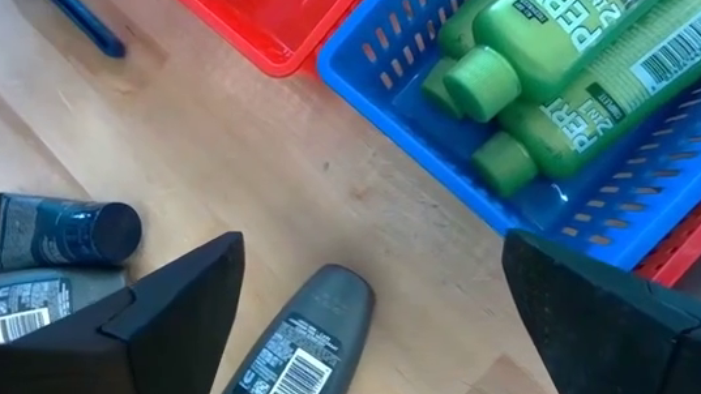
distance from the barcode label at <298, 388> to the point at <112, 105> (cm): 18
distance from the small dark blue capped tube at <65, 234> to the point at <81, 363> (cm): 18
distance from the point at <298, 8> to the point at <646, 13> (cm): 15
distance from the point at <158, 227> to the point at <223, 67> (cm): 9
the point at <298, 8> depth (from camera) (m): 0.21
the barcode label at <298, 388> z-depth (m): 0.16
